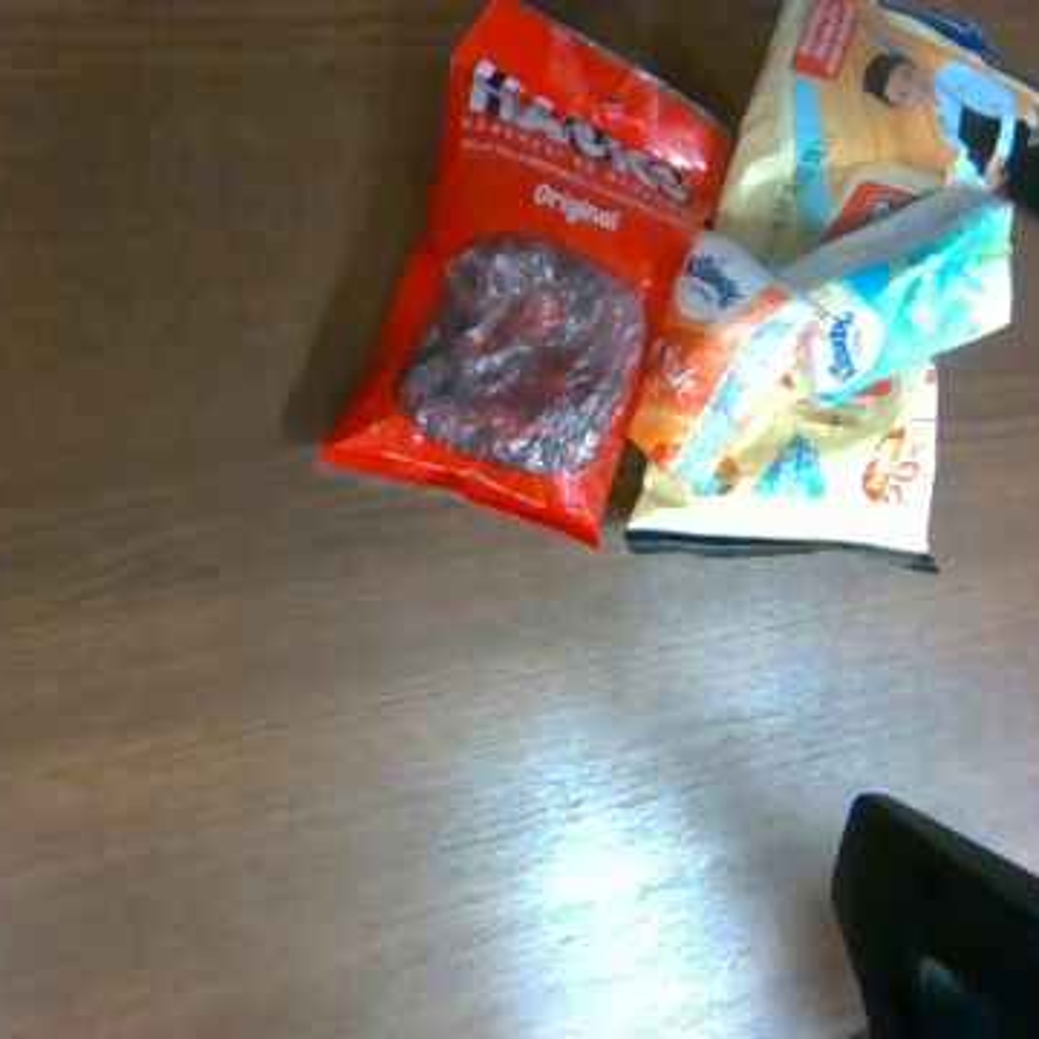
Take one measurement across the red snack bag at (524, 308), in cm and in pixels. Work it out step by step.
Real size: about 15.6 cm
Edge pixels: (462, 494), (609, 56)
Size in the image = sqrt((609 - 462)^2 + (494 - 56)^2) = 462 px
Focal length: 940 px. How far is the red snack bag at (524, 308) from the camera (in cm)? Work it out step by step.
Depth = focal length * real size / size in the image = 940 * 15.6 / 462 = 31.7 cm
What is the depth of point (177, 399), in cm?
32.3
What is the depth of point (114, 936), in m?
0.347
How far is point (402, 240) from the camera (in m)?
0.337
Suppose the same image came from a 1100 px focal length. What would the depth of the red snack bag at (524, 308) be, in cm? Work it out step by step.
Depth = focal length * real size / size in the image = 1100 * 15.6 / 462 = 37.1 cm
